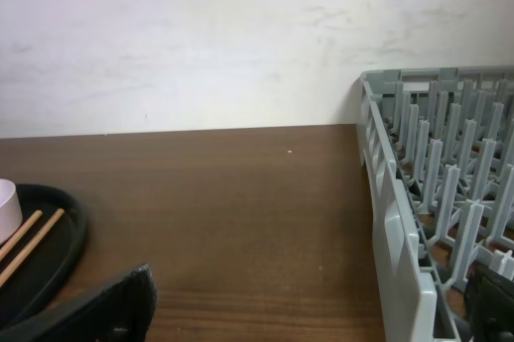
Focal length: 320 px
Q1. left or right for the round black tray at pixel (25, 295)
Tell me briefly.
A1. I'm going with left.

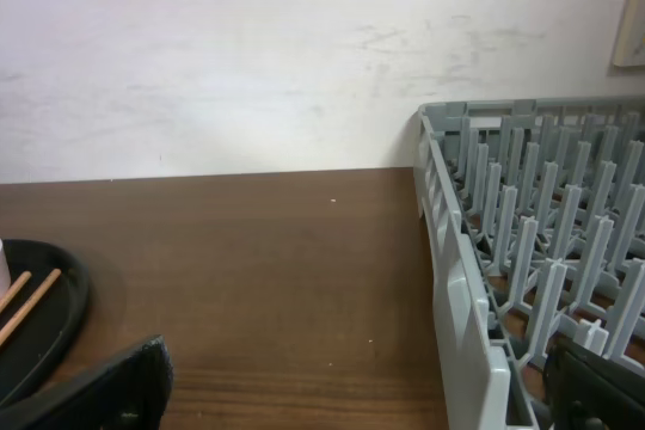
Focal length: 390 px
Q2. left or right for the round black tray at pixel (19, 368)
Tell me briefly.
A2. I'm going with left.

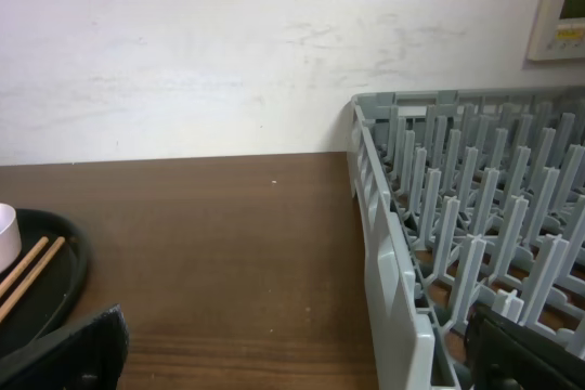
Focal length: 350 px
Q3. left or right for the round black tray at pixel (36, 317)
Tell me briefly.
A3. I'm going with left.

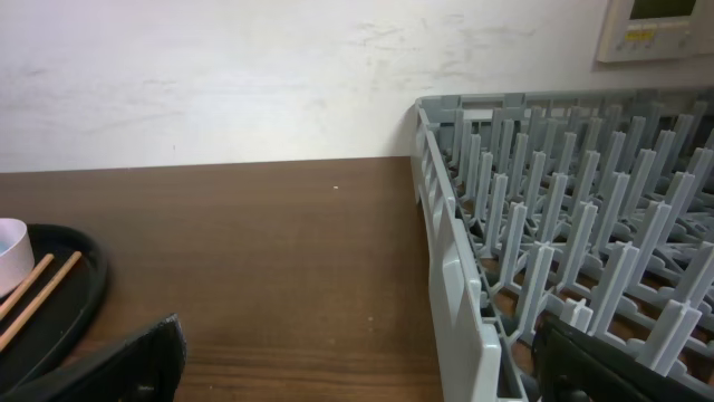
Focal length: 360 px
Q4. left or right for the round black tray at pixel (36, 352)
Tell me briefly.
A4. I'm going with left.

